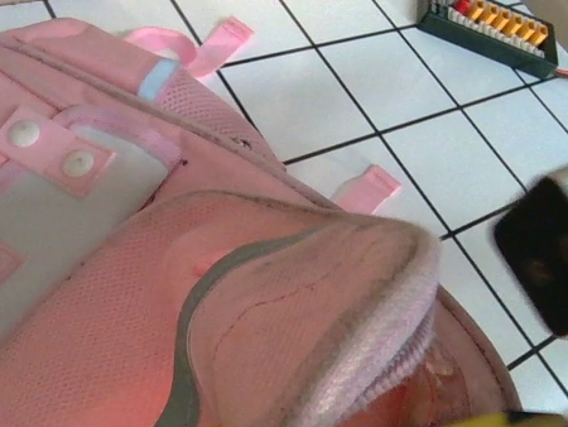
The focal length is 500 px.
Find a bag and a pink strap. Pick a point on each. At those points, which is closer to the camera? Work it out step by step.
Bag: pixel (85, 270), depth ≈ 20.9 cm
Pink strap: pixel (362, 193), depth ≈ 37.2 cm
Comparison: 20.9 < 37.2
Answer: bag
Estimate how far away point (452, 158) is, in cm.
41.4
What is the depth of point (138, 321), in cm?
20.3
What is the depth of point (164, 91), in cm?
28.3
